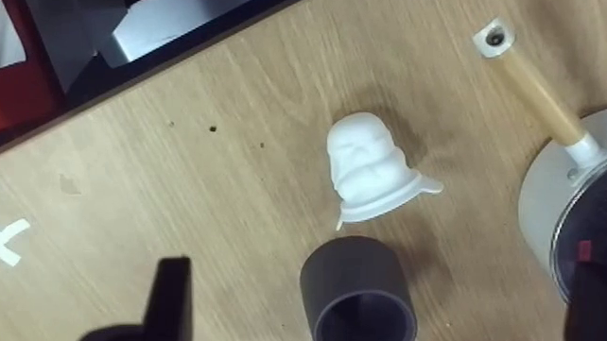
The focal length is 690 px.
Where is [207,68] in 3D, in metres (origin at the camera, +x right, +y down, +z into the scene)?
(-0.078, -0.082, 0.558)

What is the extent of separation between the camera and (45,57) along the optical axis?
797 millimetres

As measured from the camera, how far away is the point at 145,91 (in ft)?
1.857

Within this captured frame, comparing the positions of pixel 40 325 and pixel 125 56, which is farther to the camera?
pixel 125 56

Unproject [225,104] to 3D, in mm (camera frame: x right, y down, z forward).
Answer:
(-65, -54, 571)

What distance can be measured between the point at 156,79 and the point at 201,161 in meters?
0.079

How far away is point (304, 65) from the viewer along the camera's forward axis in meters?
0.561

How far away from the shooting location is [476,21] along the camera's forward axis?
1.828 feet

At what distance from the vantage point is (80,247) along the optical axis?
2.039ft

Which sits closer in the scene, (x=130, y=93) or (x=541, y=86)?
(x=541, y=86)

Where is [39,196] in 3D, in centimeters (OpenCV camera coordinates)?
(-23.5, 2.3, 60.1)

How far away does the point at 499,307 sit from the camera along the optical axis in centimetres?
67.9

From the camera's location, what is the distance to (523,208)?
0.614m

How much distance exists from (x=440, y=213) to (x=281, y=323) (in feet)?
0.605

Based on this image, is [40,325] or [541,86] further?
[40,325]

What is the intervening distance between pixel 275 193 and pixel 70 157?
7.08 inches

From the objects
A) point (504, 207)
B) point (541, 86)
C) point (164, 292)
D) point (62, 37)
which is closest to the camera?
point (164, 292)

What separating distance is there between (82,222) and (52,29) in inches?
13.30

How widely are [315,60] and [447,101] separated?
116 mm

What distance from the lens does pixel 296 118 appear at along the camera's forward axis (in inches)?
22.81

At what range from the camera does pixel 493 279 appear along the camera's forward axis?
0.664m

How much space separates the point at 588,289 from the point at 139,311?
55.5 centimetres

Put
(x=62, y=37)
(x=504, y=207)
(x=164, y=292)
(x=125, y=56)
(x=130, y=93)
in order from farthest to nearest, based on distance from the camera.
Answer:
(x=125, y=56), (x=62, y=37), (x=504, y=207), (x=130, y=93), (x=164, y=292)
